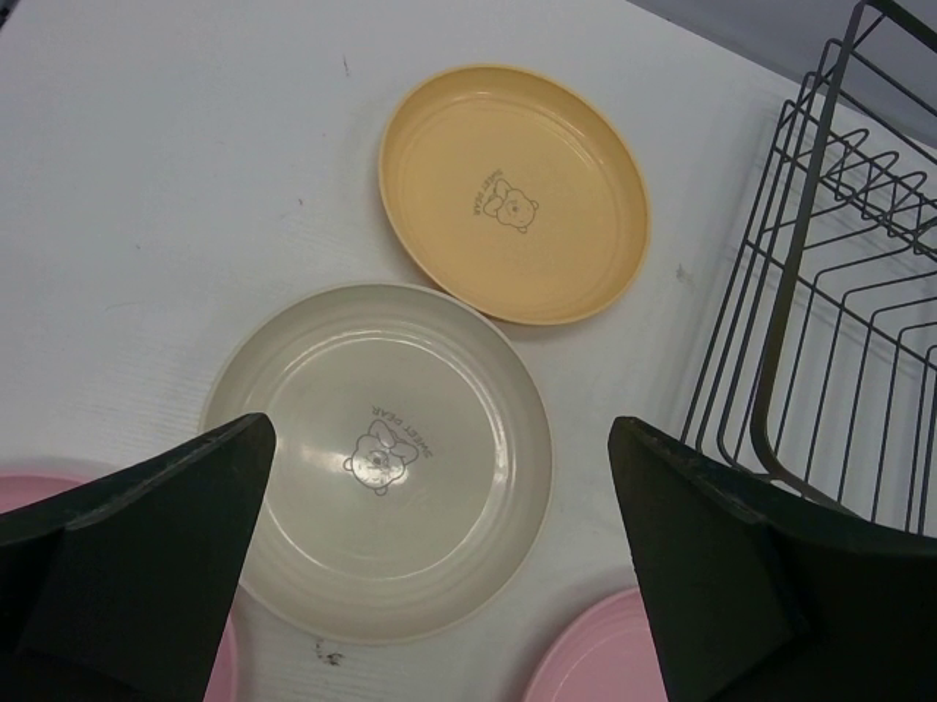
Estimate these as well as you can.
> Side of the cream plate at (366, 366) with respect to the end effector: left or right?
left
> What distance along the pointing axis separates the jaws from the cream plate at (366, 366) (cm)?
13.4
